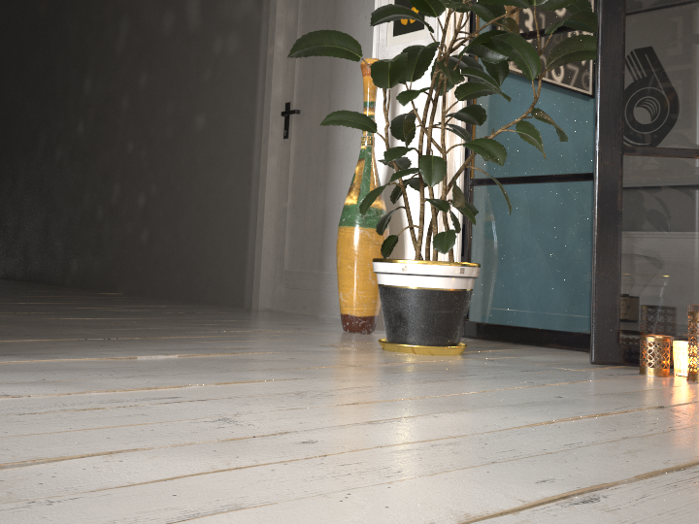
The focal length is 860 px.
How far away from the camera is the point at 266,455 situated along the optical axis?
1204mm

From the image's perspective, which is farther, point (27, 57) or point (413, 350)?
point (27, 57)

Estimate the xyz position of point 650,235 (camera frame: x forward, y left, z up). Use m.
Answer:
(2.61, -0.91, 0.08)

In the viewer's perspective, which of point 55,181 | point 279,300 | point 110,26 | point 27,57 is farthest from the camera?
point 27,57

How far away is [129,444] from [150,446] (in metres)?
0.03

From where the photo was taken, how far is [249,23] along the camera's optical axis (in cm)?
493

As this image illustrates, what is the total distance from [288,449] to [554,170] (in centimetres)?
227

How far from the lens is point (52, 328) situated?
2.97m

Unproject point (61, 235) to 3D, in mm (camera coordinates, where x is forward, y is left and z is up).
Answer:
(6625, 2226, 207)

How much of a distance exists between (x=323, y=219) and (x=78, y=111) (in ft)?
9.65

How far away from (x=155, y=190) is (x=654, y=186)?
373cm

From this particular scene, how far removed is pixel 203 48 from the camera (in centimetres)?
528

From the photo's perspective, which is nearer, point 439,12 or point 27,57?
point 439,12

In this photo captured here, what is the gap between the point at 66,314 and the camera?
3.65 metres

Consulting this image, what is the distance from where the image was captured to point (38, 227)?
6.96 metres

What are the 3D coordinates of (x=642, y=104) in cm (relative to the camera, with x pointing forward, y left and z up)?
(261, -90, 48)

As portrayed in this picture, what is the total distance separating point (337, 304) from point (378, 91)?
1197 mm

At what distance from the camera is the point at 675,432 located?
1566 mm

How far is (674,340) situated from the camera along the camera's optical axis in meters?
2.61

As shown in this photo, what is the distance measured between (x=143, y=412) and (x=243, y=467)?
1.36ft

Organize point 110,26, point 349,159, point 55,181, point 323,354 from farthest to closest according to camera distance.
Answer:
point 55,181, point 110,26, point 349,159, point 323,354

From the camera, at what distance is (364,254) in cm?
340

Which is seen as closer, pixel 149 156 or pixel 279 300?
pixel 279 300
